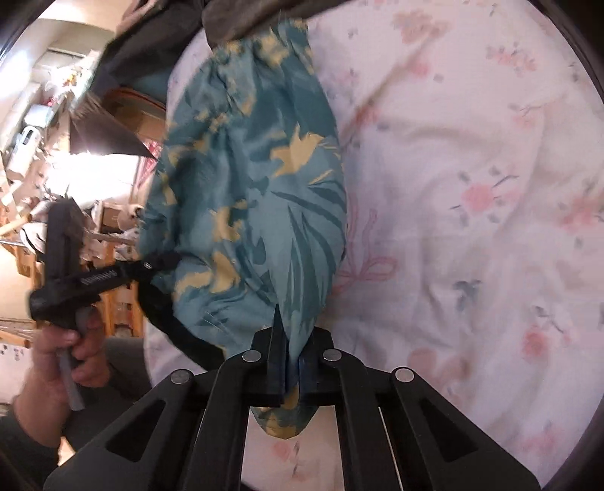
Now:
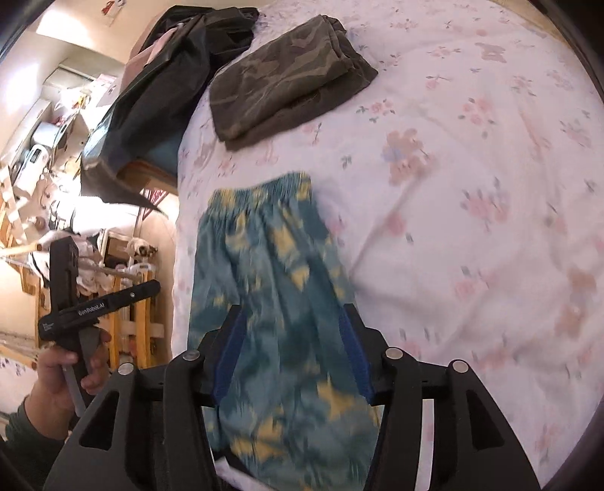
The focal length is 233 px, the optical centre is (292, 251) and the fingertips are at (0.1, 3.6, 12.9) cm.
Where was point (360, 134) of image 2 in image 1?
[366, 16]
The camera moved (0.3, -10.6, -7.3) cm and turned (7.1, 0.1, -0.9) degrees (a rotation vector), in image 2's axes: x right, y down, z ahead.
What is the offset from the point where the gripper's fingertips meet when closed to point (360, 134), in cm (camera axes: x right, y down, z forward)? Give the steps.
Match in image 1: (366, 16)
Lens distortion: too large to triangulate
Depth by eye ≈ 26.0 cm
Right of the camera ≈ 8.6 cm
Down from the camera ≈ -14.8 cm
Offset = (right, down, depth) − fingertips = (8.6, -14.8, 26.0) − (0.1, 3.6, 12.9) = (8.5, -18.4, 13.1) cm
Would the fingertips close on that exact spot? no
